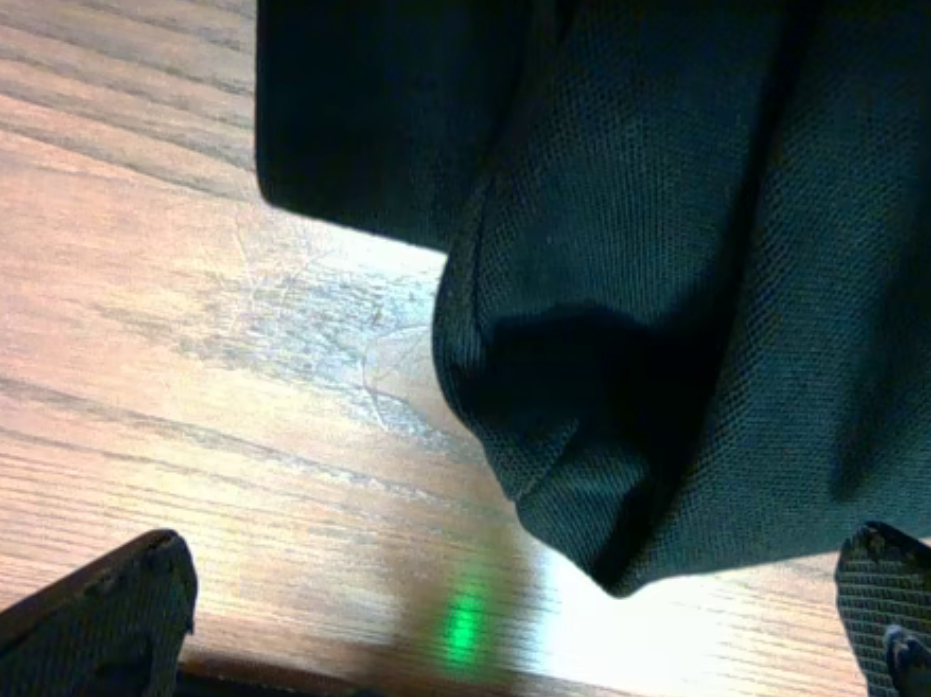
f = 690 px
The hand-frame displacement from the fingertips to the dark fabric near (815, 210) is 4.9 cm right, 4.0 cm up and 3.6 cm forward.
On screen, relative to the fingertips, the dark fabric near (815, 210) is higher.
